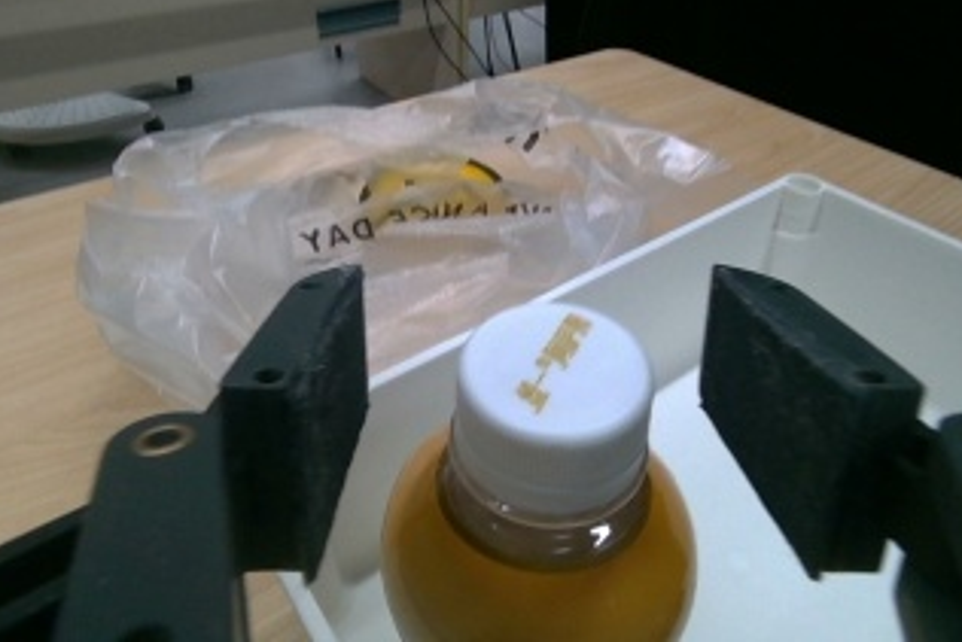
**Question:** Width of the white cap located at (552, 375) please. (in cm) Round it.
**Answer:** 3cm

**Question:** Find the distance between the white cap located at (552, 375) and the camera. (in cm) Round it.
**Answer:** 10cm

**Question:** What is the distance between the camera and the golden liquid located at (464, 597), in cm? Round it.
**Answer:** 11cm

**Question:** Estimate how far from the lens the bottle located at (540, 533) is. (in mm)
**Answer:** 102mm

